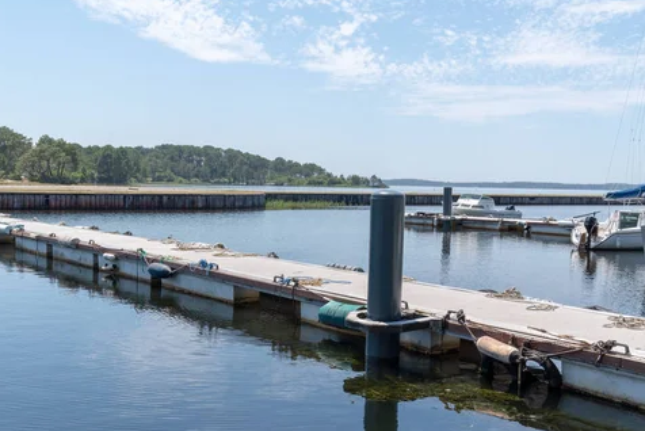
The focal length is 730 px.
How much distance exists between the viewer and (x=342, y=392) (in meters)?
13.7

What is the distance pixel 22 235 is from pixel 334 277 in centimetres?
2053

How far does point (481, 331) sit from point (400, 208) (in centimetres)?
289

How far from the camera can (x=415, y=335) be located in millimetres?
16058

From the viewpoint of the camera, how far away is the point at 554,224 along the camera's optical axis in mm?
56396

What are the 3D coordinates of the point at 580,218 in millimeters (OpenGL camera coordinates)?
(20976, -292, -60262)

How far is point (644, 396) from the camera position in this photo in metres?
12.0

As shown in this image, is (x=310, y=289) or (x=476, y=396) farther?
(x=310, y=289)

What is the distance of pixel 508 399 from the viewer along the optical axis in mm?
13297

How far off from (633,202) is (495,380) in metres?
50.9

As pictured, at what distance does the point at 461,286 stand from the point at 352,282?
9.16 m

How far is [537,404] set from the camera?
13.0 m

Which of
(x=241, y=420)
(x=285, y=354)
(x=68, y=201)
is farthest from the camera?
(x=68, y=201)

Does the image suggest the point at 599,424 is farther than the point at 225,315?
No

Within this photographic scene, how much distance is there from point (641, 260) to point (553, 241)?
1228 cm

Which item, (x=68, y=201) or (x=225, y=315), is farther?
(x=68, y=201)

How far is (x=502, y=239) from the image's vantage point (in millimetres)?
52953

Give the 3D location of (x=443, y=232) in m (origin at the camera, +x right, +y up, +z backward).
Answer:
(9.66, -1.36, -58.65)

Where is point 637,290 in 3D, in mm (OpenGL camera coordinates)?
(12337, -2956, -29065)

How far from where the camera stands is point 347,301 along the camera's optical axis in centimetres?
1726

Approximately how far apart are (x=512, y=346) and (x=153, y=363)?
7.30 m

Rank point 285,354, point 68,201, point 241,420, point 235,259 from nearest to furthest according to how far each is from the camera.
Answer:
point 241,420
point 285,354
point 235,259
point 68,201

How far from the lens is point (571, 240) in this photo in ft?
166
